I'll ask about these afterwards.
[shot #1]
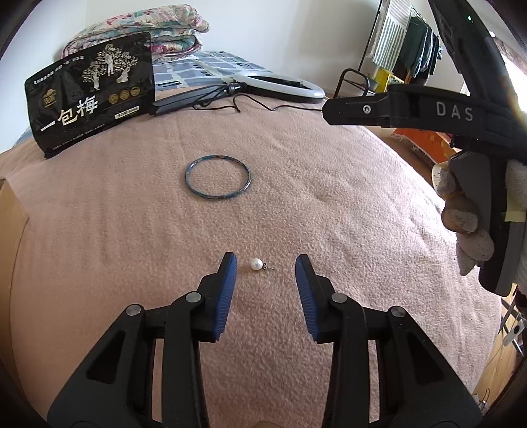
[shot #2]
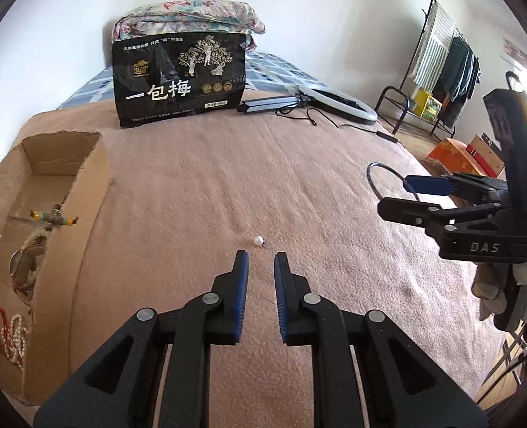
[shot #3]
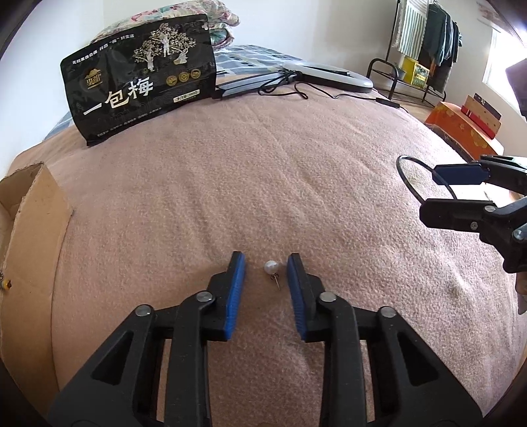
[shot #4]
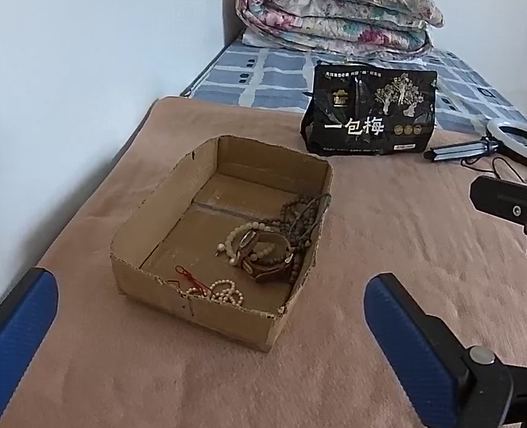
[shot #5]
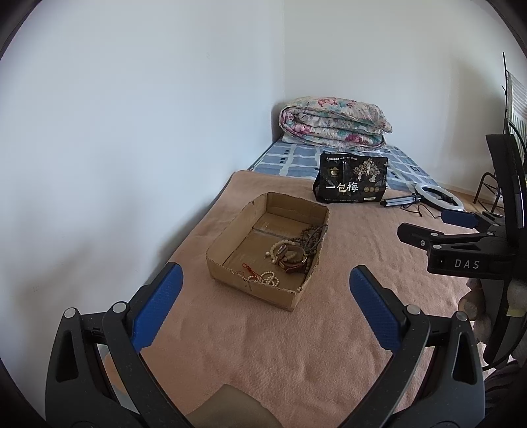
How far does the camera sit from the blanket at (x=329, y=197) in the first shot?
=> around 21.7 cm
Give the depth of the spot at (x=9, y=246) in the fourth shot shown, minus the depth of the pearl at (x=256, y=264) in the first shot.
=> 19.5 cm
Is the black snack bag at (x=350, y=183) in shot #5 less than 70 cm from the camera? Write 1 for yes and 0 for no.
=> 1
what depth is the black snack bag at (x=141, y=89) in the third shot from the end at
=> around 21.5 cm
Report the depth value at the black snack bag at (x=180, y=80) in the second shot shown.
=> around 27.8 cm
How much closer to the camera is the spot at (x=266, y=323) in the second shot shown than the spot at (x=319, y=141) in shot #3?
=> 7.0 cm
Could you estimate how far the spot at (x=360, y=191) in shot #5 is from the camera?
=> around 57.6 cm
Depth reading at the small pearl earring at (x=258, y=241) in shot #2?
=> around 19.2 cm
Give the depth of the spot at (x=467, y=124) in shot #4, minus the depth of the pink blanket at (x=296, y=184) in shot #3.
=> 62.9 cm
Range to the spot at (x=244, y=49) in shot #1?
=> around 120.8 cm
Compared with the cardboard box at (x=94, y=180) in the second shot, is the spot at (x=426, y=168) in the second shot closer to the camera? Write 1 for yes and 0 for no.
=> 0
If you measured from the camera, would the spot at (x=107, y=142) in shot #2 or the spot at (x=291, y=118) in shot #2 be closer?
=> the spot at (x=107, y=142) in shot #2
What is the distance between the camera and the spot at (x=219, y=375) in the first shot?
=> around 9.1 cm
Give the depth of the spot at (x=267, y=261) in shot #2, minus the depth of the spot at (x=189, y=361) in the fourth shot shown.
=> -12.8 cm
